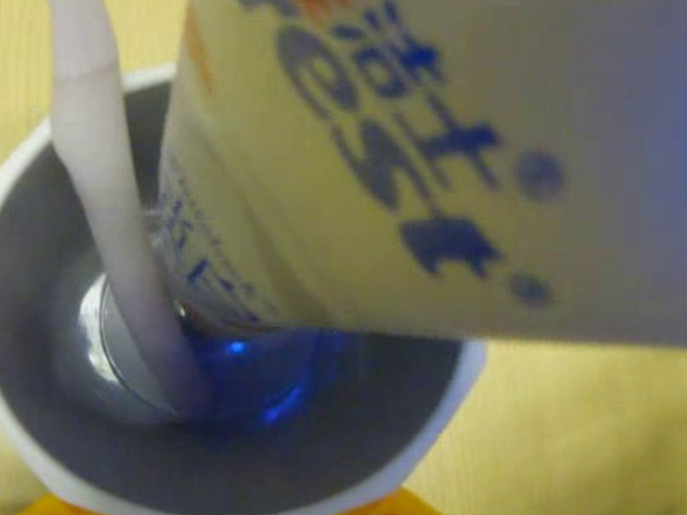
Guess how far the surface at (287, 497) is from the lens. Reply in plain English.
Maybe 8.3 cm.
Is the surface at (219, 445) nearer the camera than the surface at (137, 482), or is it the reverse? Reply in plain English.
The surface at (137, 482) is closest.
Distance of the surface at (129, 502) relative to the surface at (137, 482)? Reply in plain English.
Roughly 0.9 cm in a straight line.
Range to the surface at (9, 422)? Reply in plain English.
Its depth is about 6.8 cm.
